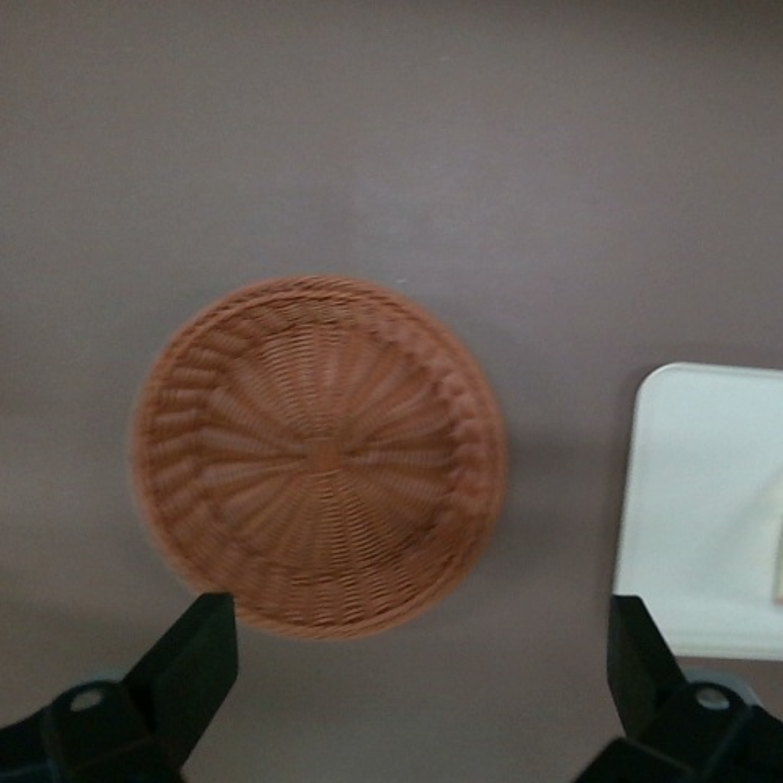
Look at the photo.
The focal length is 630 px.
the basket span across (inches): 11
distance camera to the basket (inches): 21
